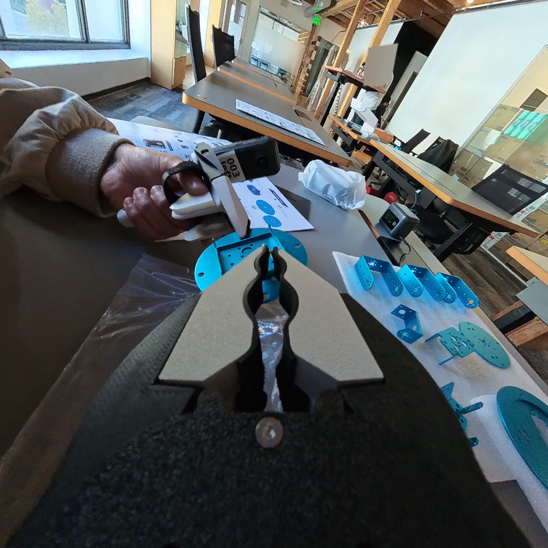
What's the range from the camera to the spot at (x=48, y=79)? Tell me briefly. Somewhere near 1.9 meters.
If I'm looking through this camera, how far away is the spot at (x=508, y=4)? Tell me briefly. 3.9 meters or so.
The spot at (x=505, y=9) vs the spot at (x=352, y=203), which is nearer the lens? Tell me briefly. Closer: the spot at (x=352, y=203)
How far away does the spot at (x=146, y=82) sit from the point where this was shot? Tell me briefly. 3.7 meters.
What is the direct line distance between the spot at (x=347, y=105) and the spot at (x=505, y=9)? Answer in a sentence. It's about 3.0 meters.
